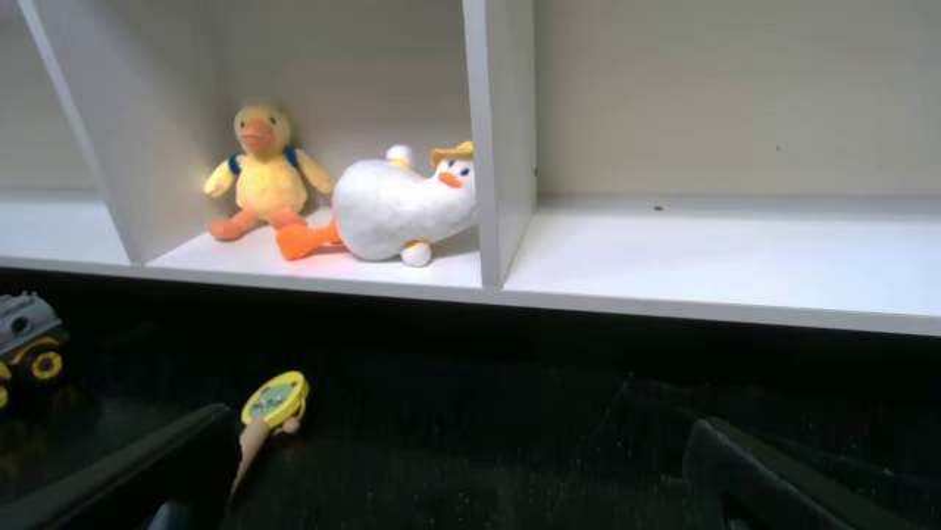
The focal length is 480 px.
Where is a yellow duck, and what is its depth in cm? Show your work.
Position in the image: (269, 168)
Edge pixels: (205, 181), (310, 158)
Span in the image = √((310 - 205)² + (181 - 158)²) = 107 px
True span ≈ 10.2 cm
Depth = focal length × true span / span in the image = 480 × 10.2 / 107 = 45.8 cm
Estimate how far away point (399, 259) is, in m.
0.37
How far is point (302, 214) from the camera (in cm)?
48.5
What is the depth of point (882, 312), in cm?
26.7
